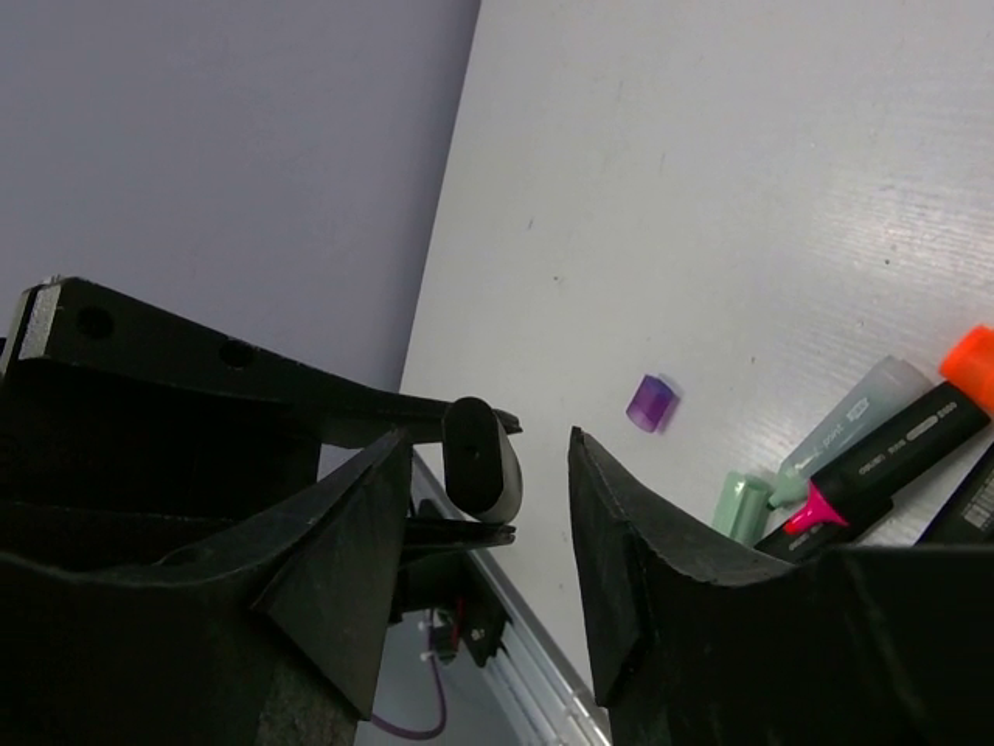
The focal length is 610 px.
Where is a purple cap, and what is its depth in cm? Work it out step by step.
Pixel: (654, 397)
Edges: (638, 426), (662, 383)
Span in the image = √((662 - 638)² + (426 - 383)²) = 49 px
True span ≈ 3.4 cm
Distance = focal length · true span / span in the image = 610 · 3.4 / 49 = 42.3 cm
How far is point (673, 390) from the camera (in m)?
0.407
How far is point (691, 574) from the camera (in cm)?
6.4
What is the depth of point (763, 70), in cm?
36.1
